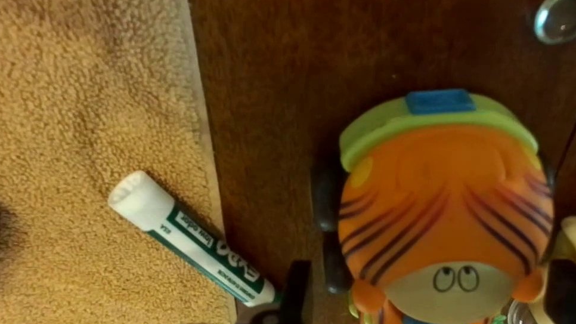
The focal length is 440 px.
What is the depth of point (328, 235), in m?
0.199
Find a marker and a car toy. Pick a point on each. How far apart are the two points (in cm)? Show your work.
Marker: pixel (203, 251), depth: about 19.2 cm
Car toy: pixel (448, 154), depth: about 13.7 cm
Difference in the image plane: about 10.1 cm
Depth difference = 19.2 - 13.7 = 5.5 cm
Total distance = sqrt(difference in the image plane^2 + depth difference^2) = sqrt(10.1^2 + 5.5^2) = 11.5 cm
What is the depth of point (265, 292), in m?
0.222
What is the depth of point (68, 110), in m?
0.157
